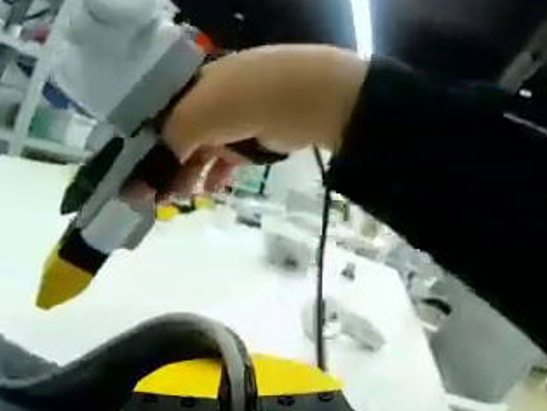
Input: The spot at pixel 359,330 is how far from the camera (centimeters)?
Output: 48.0 centimeters.
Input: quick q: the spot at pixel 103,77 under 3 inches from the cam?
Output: No.
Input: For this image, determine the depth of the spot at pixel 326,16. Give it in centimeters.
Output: 347.9 centimeters.
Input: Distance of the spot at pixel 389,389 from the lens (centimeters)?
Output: 37.6 centimeters.
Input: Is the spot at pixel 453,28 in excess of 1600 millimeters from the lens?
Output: Yes.
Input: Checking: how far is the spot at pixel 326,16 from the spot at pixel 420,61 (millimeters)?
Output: 1254 millimeters.
